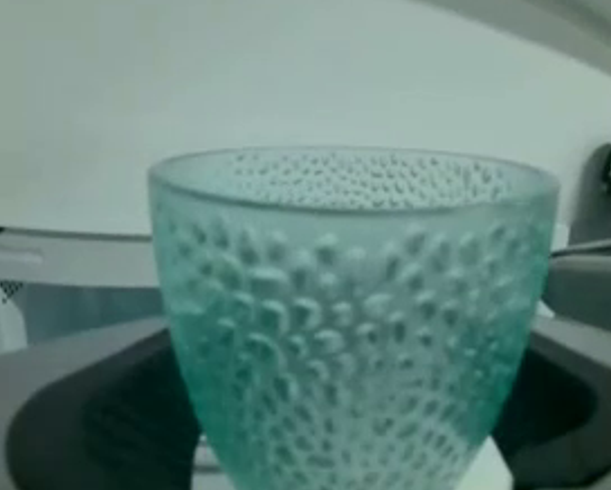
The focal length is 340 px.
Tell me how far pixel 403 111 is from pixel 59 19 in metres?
0.517

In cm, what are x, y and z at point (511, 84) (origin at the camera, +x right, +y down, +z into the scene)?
(41.4, -30.6, 54.8)

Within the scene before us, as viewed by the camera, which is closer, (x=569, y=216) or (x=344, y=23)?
(x=344, y=23)

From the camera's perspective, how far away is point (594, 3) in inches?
19.91

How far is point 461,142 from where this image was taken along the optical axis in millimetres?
551

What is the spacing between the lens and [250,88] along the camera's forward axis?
42.4 centimetres

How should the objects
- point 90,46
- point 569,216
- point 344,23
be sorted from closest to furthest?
point 90,46 → point 344,23 → point 569,216

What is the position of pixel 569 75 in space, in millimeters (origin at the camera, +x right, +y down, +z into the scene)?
(637, -375, 594)

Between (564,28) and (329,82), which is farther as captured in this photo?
(564,28)

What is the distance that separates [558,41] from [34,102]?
1.005 meters

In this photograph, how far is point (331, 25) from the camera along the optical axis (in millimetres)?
421

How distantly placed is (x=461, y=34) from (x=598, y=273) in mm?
573

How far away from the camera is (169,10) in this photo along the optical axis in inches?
14.13

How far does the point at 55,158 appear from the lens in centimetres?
38.6

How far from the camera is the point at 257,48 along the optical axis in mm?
407

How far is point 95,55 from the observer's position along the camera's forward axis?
13.98 inches

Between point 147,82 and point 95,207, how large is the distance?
0.583ft

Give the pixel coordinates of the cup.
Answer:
(353, 329)
